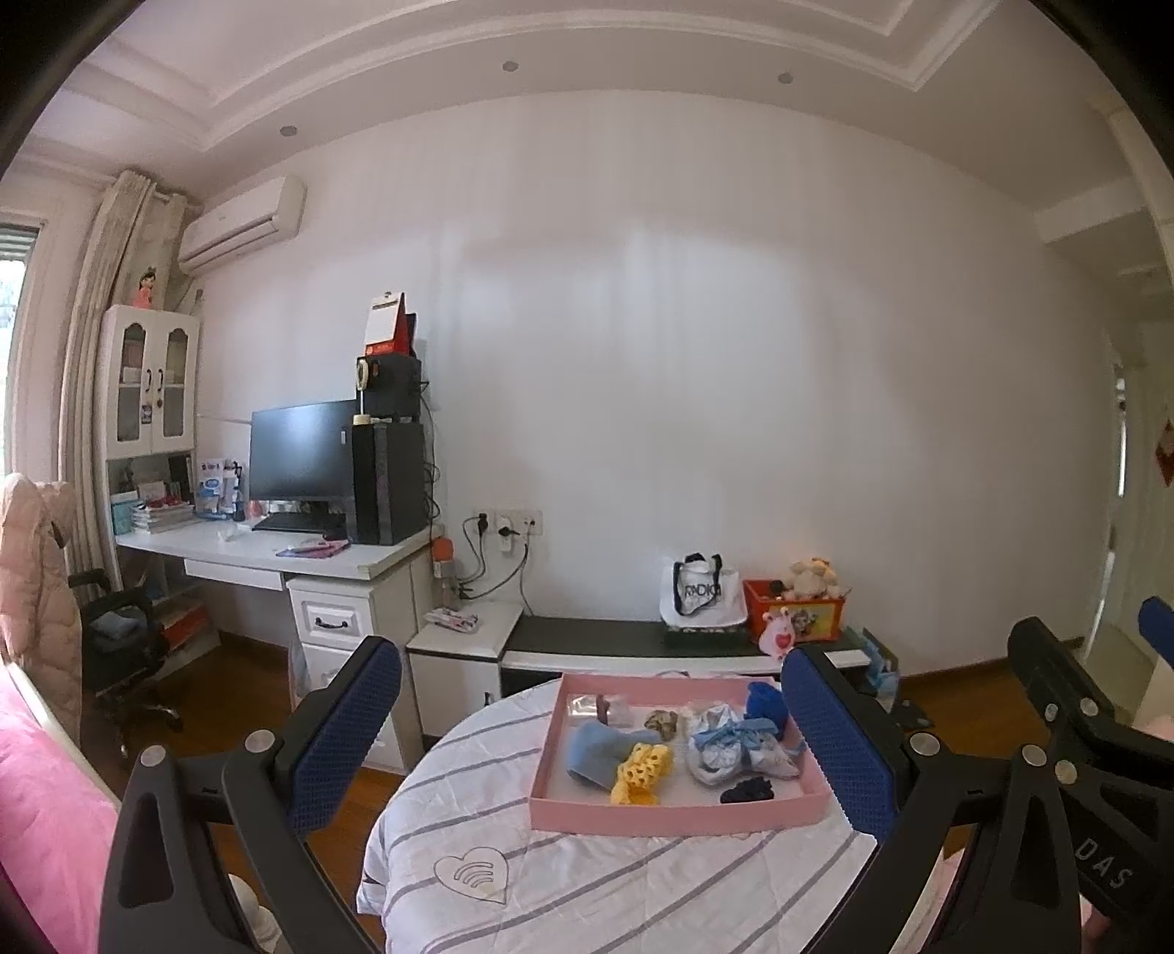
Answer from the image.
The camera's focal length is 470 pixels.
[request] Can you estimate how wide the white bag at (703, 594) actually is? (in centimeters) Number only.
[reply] 30.0
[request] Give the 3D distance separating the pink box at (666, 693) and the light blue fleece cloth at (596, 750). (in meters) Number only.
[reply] 0.172
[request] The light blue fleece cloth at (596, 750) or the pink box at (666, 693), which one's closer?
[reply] light blue fleece cloth
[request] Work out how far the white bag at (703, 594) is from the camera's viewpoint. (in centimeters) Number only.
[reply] 160.3
